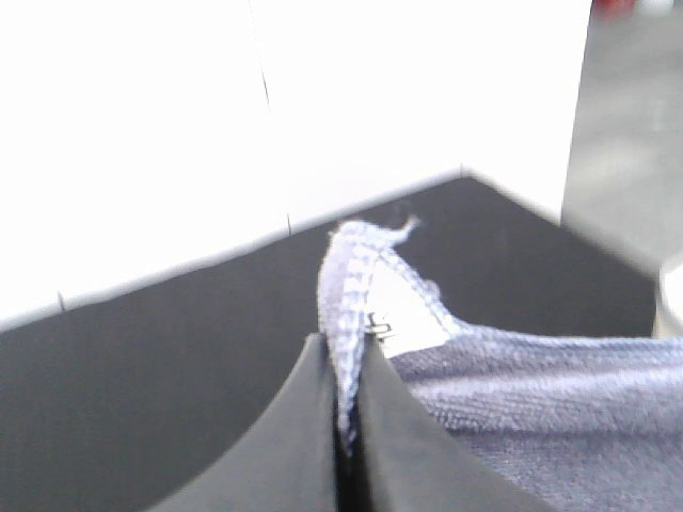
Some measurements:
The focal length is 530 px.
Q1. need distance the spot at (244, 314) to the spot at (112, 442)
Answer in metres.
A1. 0.222 metres

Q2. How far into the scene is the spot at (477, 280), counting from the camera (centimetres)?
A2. 73.5 centimetres

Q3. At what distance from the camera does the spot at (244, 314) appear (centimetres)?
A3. 73.1 centimetres

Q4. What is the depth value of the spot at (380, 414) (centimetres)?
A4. 8.3 centimetres

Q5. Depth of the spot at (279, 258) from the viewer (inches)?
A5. 32.8 inches

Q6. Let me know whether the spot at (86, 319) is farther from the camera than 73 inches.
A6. no

